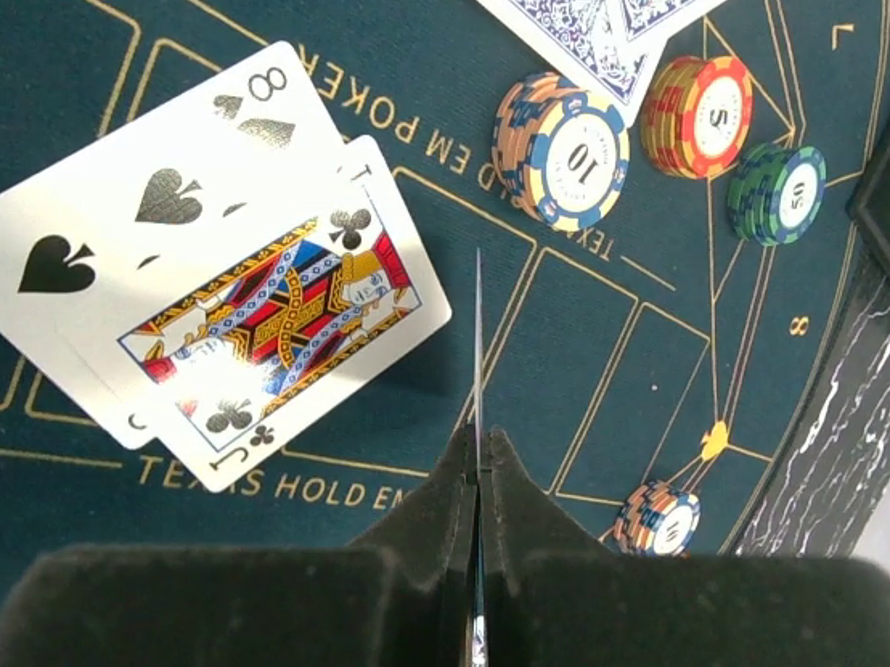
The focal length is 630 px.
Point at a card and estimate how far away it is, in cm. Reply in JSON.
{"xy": [169, 184], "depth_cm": 14.2}
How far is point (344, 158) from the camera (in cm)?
16.4
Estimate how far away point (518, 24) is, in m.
0.175
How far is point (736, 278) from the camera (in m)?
0.293
